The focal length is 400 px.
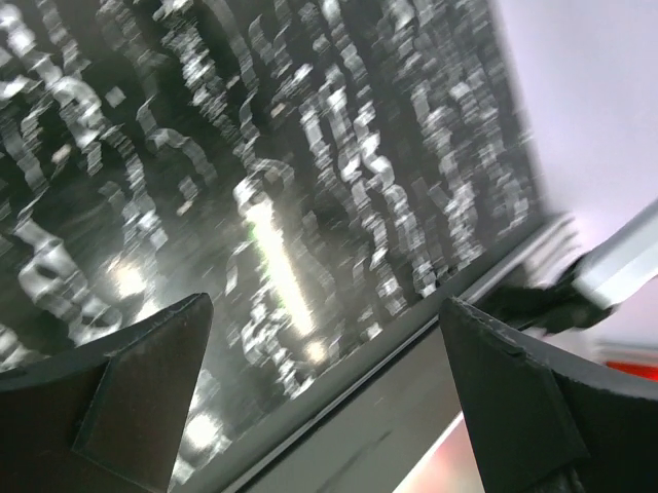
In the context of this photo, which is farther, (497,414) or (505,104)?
(505,104)

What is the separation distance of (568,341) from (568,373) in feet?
2.577

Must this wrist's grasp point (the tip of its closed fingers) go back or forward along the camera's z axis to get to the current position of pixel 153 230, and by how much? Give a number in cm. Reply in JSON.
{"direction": "forward", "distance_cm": 15.6}

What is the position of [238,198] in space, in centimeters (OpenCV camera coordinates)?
(-8.1, -4.5, 35.0)

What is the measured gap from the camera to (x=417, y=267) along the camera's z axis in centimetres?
49.0

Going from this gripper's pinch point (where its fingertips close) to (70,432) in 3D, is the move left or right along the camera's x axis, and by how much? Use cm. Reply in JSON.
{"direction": "left", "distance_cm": 4.3}

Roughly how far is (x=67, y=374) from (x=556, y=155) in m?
0.853

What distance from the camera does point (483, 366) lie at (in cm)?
10.9

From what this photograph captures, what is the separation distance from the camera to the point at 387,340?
0.452m

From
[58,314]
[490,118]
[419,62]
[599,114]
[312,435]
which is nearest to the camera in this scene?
[58,314]

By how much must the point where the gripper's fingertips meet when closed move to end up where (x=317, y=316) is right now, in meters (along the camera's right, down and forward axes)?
(-0.011, 0.046, 0.244)

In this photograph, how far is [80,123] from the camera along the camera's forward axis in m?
0.279

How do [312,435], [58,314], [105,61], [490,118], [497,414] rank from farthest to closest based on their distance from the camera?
[490,118], [312,435], [105,61], [58,314], [497,414]

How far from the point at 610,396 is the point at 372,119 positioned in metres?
0.434

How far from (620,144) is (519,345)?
76.3 centimetres

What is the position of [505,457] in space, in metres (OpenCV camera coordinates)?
(0.042, 0.050, 0.096)

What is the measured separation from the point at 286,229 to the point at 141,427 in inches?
11.47

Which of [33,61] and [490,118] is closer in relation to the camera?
[33,61]

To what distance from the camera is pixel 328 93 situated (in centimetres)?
42.1

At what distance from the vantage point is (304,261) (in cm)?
38.8

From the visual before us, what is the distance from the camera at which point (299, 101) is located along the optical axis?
398mm

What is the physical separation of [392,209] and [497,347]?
1.232ft

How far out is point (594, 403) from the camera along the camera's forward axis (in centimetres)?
6.4

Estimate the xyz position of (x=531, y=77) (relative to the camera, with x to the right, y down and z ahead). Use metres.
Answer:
(0.361, -0.312, 0.715)

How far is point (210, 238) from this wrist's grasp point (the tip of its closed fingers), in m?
0.209

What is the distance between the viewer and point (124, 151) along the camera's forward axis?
296 millimetres

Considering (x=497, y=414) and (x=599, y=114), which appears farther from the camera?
(x=599, y=114)
